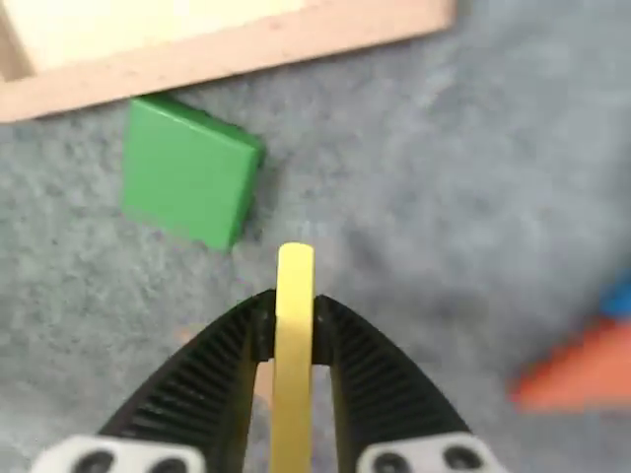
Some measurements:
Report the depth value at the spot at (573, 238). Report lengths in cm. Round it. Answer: 12 centimeters
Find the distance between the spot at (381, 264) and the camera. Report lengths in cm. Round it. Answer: 14 centimeters
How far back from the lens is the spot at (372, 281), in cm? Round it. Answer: 14 centimeters
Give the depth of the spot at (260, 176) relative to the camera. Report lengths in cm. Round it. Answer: 13 centimeters
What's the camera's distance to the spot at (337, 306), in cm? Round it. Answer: 12 centimeters
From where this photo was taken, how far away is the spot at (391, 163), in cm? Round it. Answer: 12 centimeters
